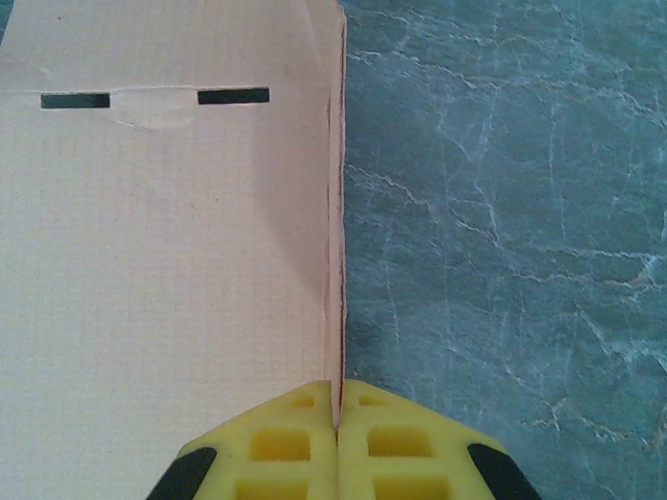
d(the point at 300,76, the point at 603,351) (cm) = 13.0
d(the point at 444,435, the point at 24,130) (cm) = 15.6
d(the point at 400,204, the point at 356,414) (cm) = 8.0
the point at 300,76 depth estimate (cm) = 13.0
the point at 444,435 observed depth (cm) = 6.6
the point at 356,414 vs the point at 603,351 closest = point at 356,414
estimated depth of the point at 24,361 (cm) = 12.1
